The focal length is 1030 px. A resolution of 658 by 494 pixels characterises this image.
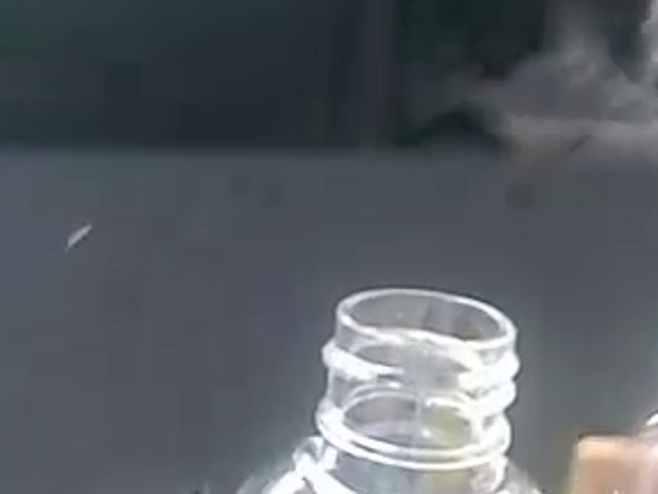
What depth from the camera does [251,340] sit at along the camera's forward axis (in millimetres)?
405

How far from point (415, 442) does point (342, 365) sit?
0.43 inches

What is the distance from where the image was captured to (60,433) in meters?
0.371

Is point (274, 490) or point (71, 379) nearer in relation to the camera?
point (274, 490)

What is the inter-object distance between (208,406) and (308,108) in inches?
16.75

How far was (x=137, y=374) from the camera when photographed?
392 mm

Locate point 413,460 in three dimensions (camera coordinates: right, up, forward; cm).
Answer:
(0.8, -2.2, 10.2)

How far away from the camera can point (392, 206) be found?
461 mm

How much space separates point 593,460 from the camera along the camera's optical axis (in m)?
0.293

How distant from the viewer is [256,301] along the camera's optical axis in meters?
0.421

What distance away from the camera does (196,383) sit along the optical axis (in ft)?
1.276

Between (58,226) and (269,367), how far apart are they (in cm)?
12.7

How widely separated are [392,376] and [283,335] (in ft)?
1.000

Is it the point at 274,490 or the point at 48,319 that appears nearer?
the point at 274,490

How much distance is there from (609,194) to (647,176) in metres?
0.022

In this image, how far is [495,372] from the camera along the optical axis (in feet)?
0.337

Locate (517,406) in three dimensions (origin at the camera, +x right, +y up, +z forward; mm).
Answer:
(70, -59, 380)

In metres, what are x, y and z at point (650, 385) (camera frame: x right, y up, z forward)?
(0.121, -0.052, 0.385)

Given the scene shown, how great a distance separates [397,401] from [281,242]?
34.4 cm

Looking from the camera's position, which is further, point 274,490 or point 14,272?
point 14,272

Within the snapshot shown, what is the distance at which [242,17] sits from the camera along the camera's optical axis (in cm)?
72.3
